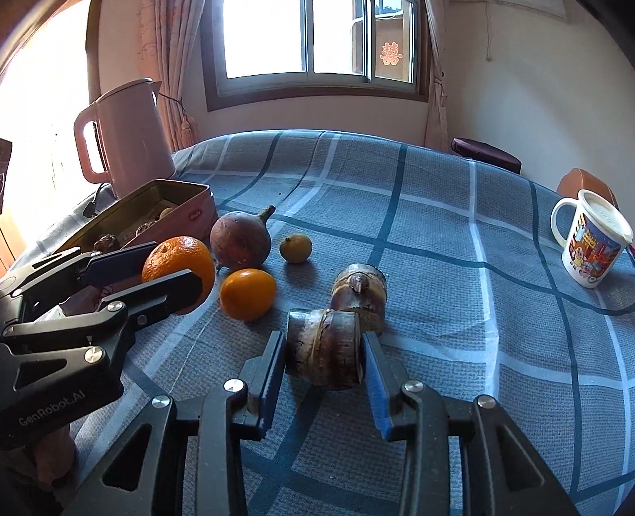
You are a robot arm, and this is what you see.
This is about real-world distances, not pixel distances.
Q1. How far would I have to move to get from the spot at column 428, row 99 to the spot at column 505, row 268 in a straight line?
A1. ~224.3 centimeters.

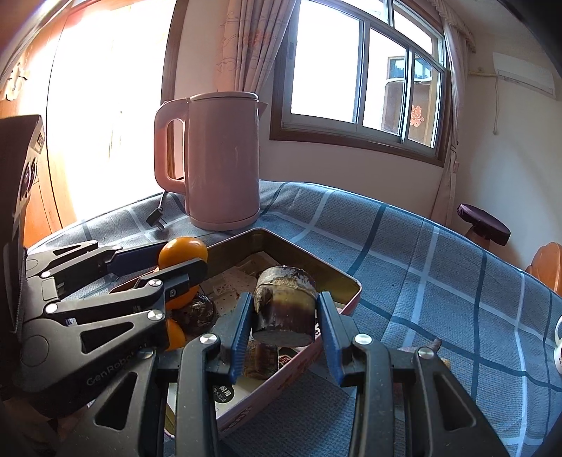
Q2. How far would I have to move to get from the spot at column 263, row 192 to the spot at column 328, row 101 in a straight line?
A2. ~104.4 centimeters.

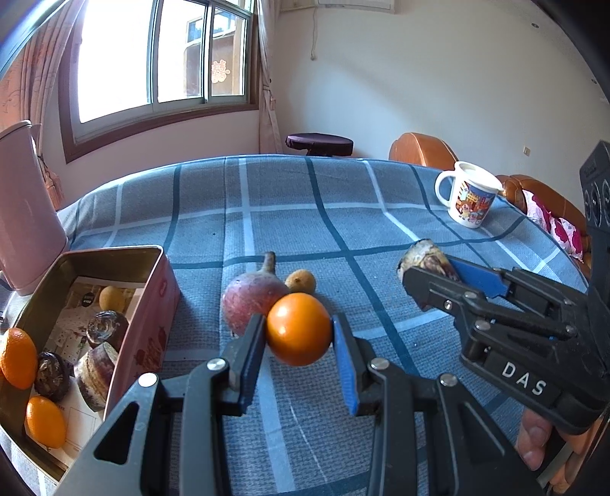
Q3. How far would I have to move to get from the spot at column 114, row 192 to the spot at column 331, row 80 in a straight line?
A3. ~235.4 centimeters.

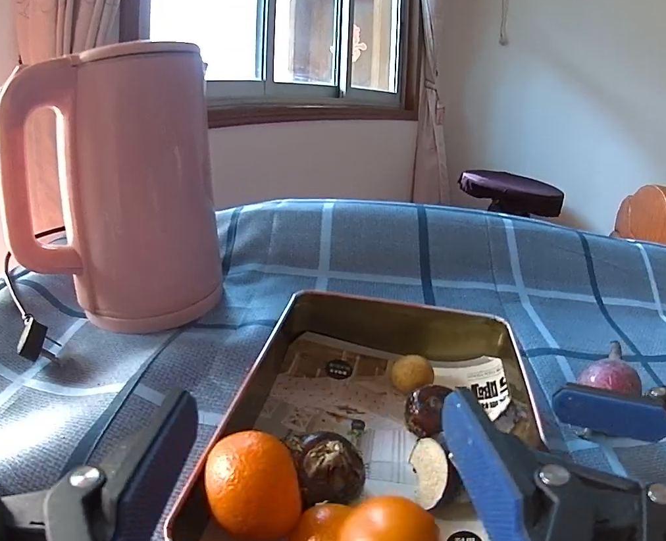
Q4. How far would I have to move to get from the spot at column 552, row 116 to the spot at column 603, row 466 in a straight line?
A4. ~248.5 centimeters.

